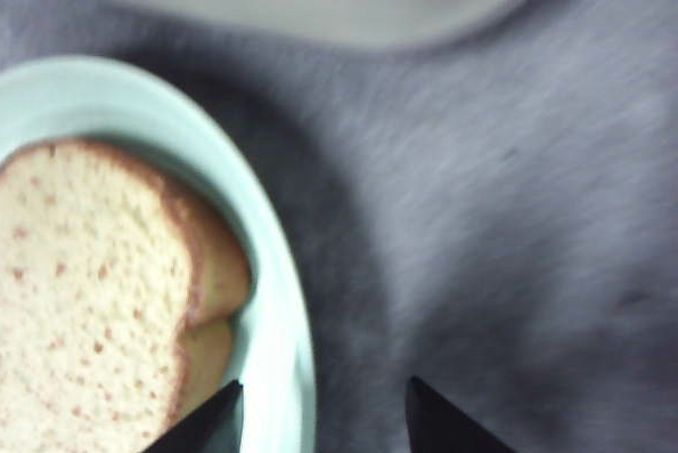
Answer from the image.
TCP approach distance the plate located at (x=109, y=99) (metres): 0.064
the bread from gripper fingertips (metres): 0.077
the plate located at (x=109, y=99) above/below tool axis (wrist cam) (metres): up: 0.064
the plate located at (x=109, y=99) left or right of hand: left
